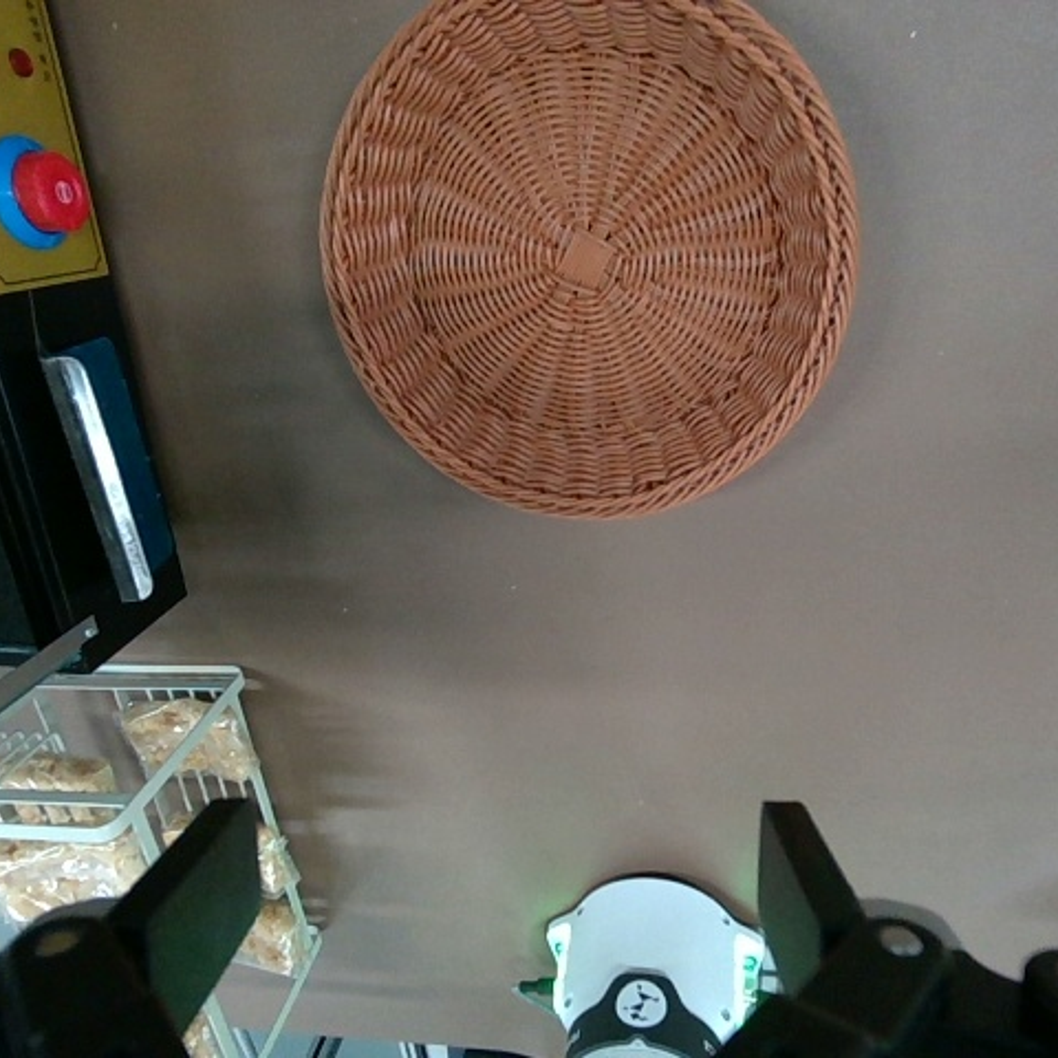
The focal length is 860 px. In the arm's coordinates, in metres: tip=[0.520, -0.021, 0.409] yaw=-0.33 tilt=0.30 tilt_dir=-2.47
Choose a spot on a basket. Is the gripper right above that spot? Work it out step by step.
Basket: at (589, 203)
Where the gripper would land: (661, 364)
Error right in the picture ≈ -0.043 m
Error up in the picture ≈ 0.091 m
Picture right, in the arm's axes = (cos(yaw), sin(yaw)) = (cos(-0.33), sin(-0.33)) = (0.946, -0.324)
Picture up, in the arm's axes = (-sin(yaw), cos(yaw)) = (0.324, 0.946)
Move = error right × picture right + error up × picture up = -0.043 × (0.946, -0.324) + 0.091 × (0.324, 0.946) = (-0.011, 0.100) m
New position = tip + move = (0.520, -0.021) + (-0.011, 0.100) = (0.509, 0.079) m
Distance to move = √((-0.011)² + 0.100²) = 0.101 m
Lined up (within 0.02 m)? 0.101 ≥ 0.02, so no
